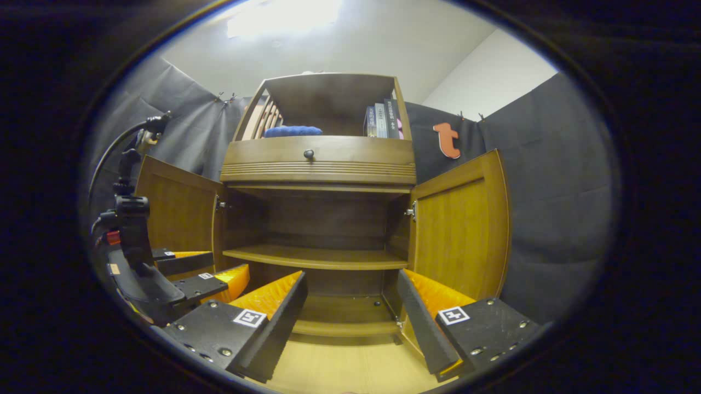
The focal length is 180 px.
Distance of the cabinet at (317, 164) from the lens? 44.8 centimetres
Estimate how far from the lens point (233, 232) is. 47.5 centimetres
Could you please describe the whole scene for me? A wooden cabinet stands with its two lower doors open, showing bare shelves inside, while the open section at the top holds some books and a blue item. Dark fabric hangs on both sides, with a reddish letter-shaped decoration on the right. Black and orange gripper fingers reach in from the bottom, and part of a robot arm is visible on the left.
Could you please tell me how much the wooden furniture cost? Sorry, the photo can't show that.
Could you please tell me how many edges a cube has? A cube has twelve edges.
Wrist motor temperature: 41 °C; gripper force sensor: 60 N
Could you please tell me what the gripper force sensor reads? The gripper force sensor reads 60 N.
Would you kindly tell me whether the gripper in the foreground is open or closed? It is open.
